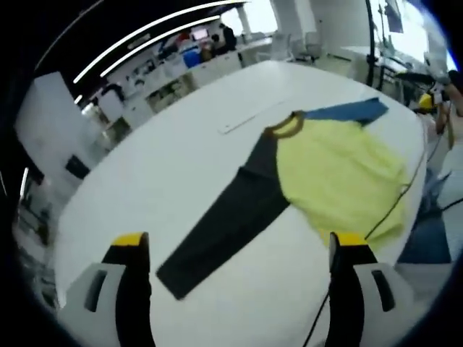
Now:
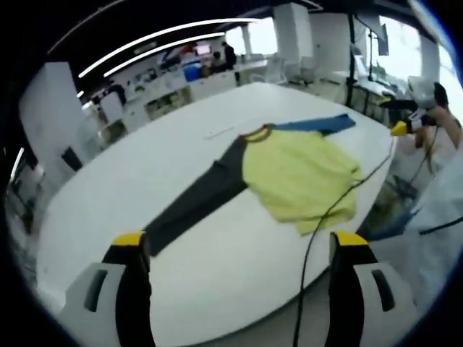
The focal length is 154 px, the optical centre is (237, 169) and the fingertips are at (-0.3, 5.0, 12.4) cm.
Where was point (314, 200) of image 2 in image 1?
[364, 214]
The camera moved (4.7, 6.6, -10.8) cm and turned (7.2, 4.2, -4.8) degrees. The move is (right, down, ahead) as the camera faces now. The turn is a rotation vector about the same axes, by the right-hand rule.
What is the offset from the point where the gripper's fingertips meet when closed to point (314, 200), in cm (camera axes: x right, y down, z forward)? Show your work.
Match in image 1: (364, 214)
Lens distortion: too large to triangulate
Depth by eye ≈ 31.6 cm
Right of the camera ≈ 17.5 cm
Down from the camera ≈ 7.1 cm
Offset = (right, down, depth) − fingertips = (17.5, 7.1, 31.6) − (-0.3, 5.0, 12.4) = (17.8, 2.1, 19.2) cm
Between the fingers? no
